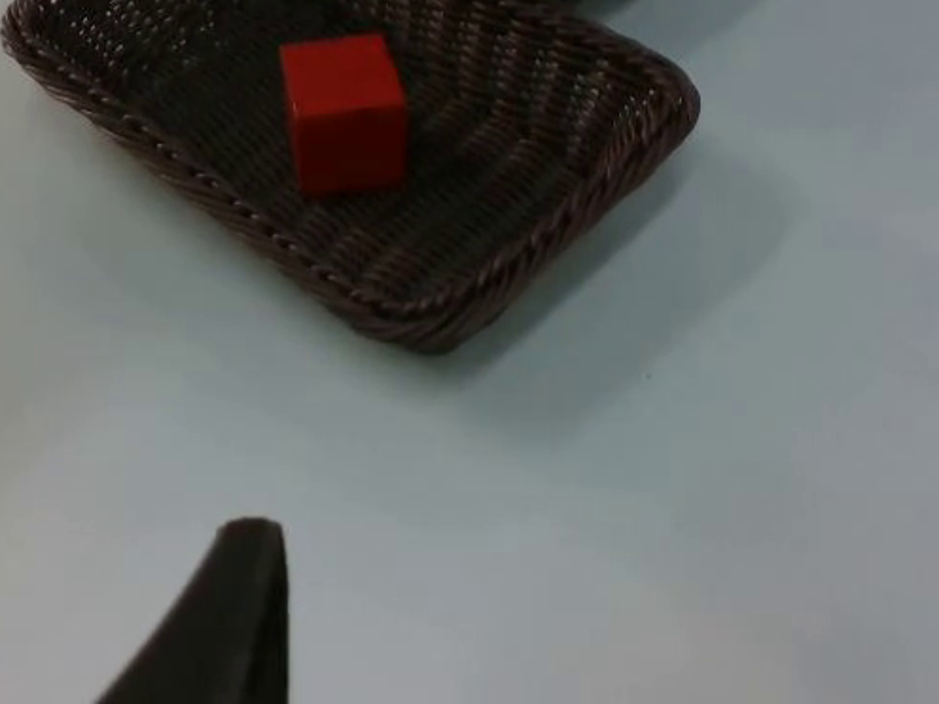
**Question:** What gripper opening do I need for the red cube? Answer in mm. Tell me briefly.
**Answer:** A grasp on the red cube requires a jaw opening of about 50mm.

